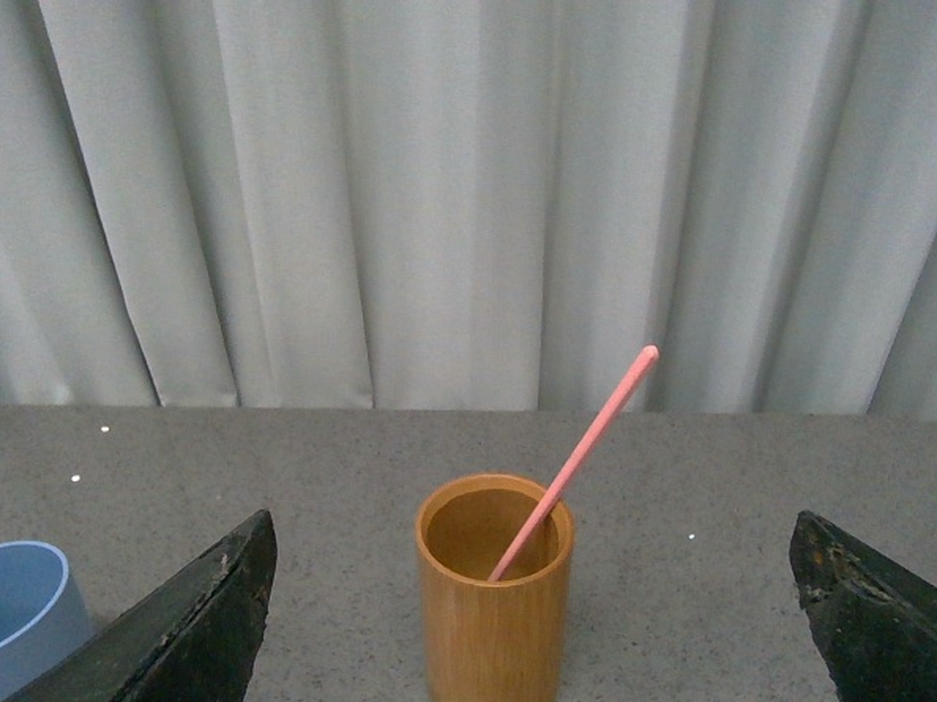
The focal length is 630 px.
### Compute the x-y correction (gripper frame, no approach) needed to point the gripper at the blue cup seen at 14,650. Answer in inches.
Left by 8.7 in; down by 7.2 in

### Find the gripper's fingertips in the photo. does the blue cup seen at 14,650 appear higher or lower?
Lower

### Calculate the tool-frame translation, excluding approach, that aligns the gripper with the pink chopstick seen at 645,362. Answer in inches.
Right by 2.9 in; down by 2.7 in

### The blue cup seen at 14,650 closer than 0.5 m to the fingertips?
Yep

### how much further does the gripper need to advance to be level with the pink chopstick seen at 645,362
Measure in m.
~0.186 m

